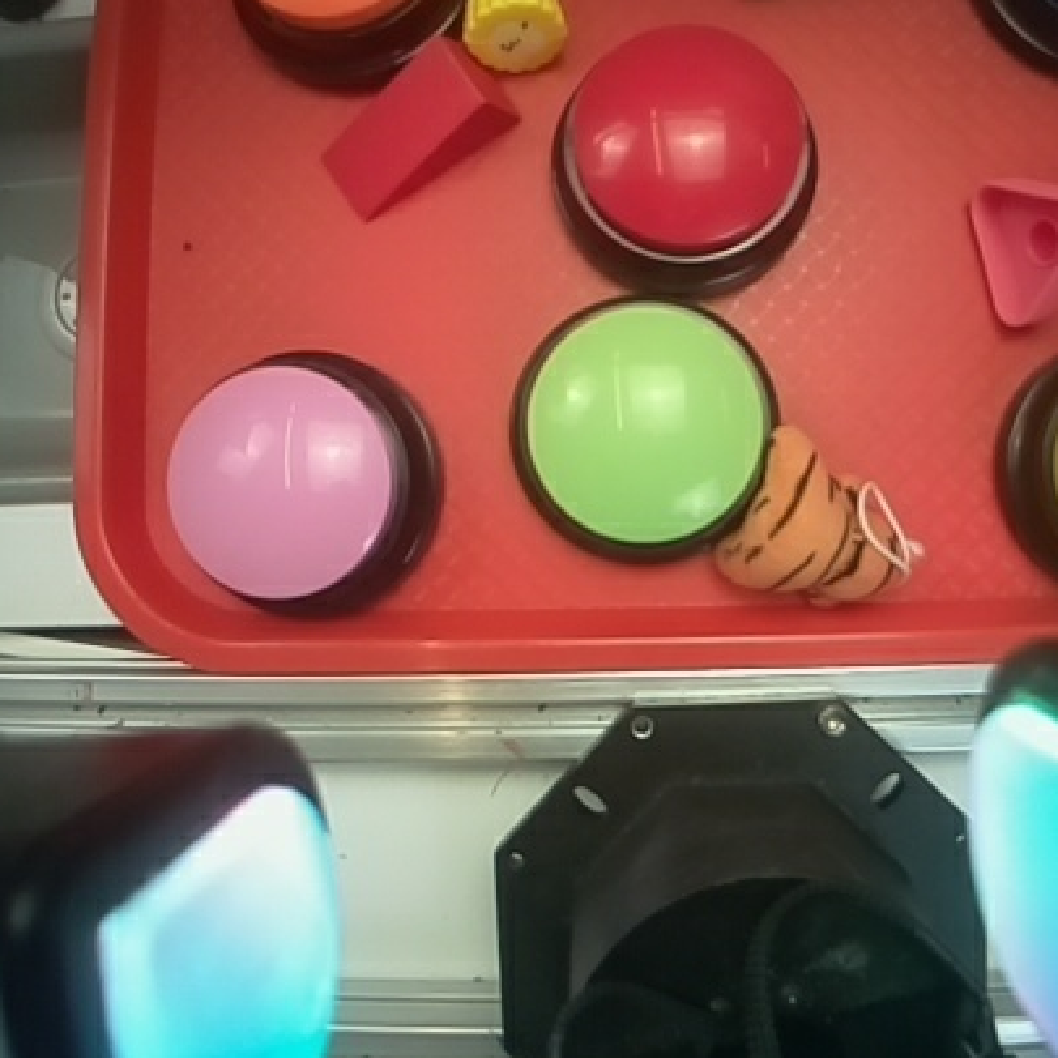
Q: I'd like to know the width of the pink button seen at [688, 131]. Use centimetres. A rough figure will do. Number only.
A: 7
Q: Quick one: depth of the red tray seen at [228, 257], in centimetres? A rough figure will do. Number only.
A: 30
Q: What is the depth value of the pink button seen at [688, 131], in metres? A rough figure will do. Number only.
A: 0.26
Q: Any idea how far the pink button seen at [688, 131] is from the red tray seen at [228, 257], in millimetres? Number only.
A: 166
